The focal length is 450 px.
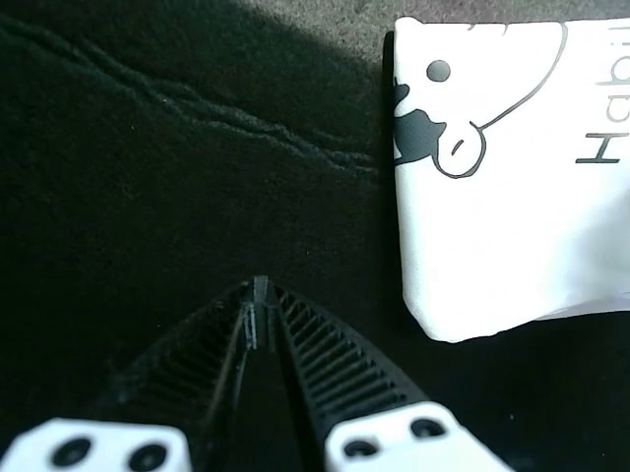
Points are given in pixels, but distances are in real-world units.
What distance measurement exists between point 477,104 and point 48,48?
186mm

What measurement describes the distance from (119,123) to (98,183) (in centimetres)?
2.9

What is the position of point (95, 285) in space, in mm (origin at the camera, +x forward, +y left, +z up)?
(218, 101, -28)

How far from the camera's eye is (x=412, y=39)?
19.0 centimetres

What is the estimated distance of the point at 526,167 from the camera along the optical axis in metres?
0.204

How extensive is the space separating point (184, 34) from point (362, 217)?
0.369 ft

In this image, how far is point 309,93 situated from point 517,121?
3.64 inches

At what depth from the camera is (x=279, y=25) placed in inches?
7.49

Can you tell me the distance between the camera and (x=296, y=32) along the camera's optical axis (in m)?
0.191

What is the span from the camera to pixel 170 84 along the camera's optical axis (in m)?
0.195

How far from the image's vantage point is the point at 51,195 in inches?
8.10

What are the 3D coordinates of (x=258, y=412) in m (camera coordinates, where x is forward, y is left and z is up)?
(0.239, 0.024, -0.098)

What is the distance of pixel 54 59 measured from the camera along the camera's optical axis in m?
0.192

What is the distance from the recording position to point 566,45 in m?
0.193
